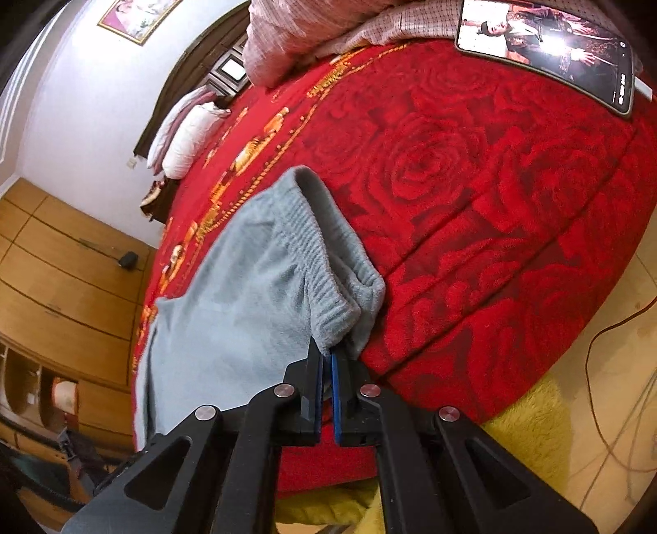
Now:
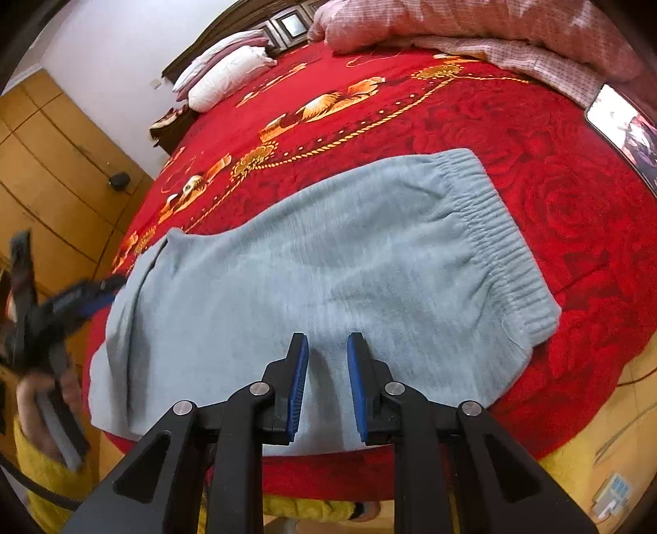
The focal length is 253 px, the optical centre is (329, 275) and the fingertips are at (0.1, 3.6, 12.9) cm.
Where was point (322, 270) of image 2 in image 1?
[231, 304]
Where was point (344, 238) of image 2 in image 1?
[233, 276]
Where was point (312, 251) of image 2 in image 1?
[223, 292]
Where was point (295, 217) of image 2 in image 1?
[211, 269]
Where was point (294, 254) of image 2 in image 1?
[217, 298]
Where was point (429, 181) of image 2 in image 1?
[262, 215]
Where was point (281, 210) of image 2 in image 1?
[204, 267]
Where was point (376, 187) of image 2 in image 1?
[238, 233]
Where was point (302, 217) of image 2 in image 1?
[215, 271]
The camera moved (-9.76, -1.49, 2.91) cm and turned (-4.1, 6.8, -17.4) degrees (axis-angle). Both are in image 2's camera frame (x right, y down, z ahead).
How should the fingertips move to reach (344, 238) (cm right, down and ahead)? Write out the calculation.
Same point in image 1: (233, 276)
Lens distortion: small
Without the rotation = (233, 276) rotated by (4.1, -6.8, 17.4) degrees = (204, 222)
Disparity in x = 204 − 344 = -140 px
Pixels from centre = 204 − 329 = -125 px
Depth = (focal length × move right − pixels from centre × move ahead) / disparity = (253 × (-9.76) − (-125) × 2.91) / (-140) = (-2469.28 − (-363.75)) / (-140) = -2105.53 / (-140) = 15.0 cm
Right of the camera = (x − centre x) × depth / focal length = (344 − 329) × 15.0 / 253 = 0.9 cm
Down from the camera = (y − centre y) × depth / focal length = (238 − 275) × 15.0 / 253 = -2.2 cm
Offset = (right, down, depth) − fingertips = (0.9, -2.2, 15.0) − (0.1, 3.6, 12.9) = (0.8, -5.8, 2.1) cm
Would the fingertips close on that exact spot? no
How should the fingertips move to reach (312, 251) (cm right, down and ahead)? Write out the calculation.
Same point in image 1: (223, 292)
Lens distortion: too large to triangulate
Depth ≈ 15.2 cm
Right of the camera = (x − centre x) × depth / focal length = (312 − 329) × 15.2 / 253 = -1.0 cm
Down from the camera = (y − centre y) × depth / focal length = (251 − 275) × 15.2 / 253 = -1.4 cm
Offset = (right, down, depth) − fingertips = (-1.0, -1.4, 15.2) − (0.1, 3.6, 12.9) = (-1.1, -5.0, 2.3) cm
Would the fingertips close on that exact spot? no
